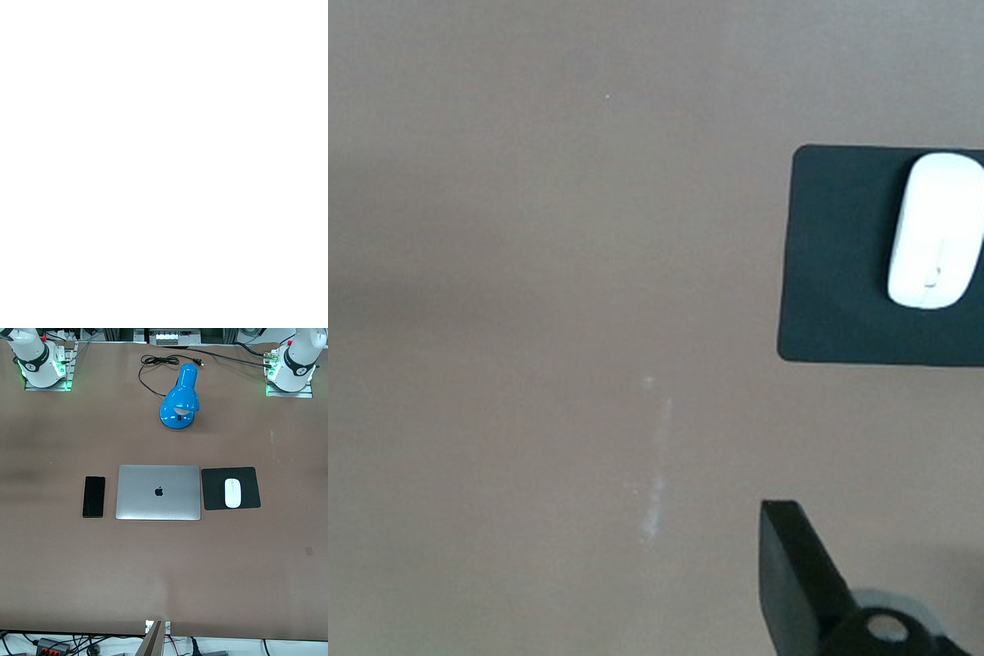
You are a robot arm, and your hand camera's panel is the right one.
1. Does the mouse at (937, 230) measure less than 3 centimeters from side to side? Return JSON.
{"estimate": false}
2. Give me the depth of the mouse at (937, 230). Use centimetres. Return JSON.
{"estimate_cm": 53.7}
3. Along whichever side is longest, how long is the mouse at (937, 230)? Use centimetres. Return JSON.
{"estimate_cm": 11.0}
